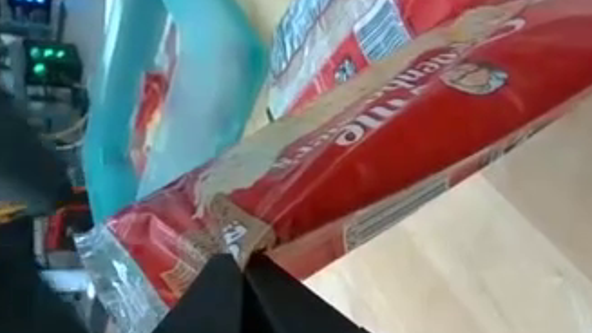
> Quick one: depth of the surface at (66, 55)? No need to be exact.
about 475 centimeters
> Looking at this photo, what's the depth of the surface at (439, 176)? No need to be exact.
about 12 centimeters
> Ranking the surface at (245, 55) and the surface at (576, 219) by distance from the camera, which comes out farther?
the surface at (245, 55)
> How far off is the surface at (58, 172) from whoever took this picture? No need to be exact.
about 12 centimeters
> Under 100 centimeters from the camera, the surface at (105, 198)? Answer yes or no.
yes
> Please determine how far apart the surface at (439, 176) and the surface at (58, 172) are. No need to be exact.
about 8 centimeters
